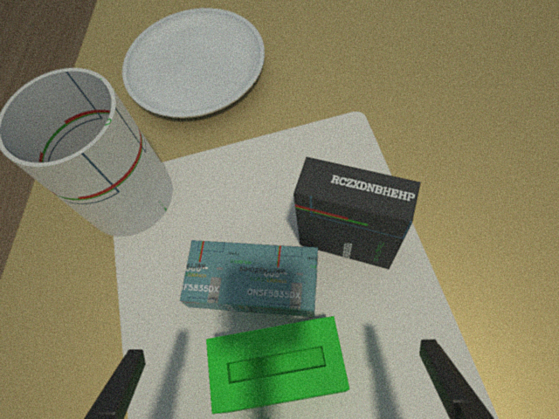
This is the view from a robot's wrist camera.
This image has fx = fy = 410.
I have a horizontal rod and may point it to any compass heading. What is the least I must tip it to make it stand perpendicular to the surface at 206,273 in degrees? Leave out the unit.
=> 90
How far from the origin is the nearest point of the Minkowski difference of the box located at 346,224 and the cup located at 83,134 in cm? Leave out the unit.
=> 10.7
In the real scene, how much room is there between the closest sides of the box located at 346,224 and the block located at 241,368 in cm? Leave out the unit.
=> 4.9
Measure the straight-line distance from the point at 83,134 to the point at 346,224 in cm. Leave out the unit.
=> 20.1
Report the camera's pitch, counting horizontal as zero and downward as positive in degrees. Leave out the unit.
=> 64
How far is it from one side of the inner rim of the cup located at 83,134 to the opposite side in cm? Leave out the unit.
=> 6.5
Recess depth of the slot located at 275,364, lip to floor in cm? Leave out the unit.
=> 0.8
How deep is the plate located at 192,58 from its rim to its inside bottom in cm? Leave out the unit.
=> 0.9
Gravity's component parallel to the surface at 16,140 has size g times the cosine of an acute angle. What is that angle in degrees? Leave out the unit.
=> 0
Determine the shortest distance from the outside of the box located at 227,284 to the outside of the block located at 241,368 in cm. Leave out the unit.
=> 0.9
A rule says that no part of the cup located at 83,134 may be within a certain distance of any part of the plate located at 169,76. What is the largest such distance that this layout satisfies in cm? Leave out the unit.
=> 3.9
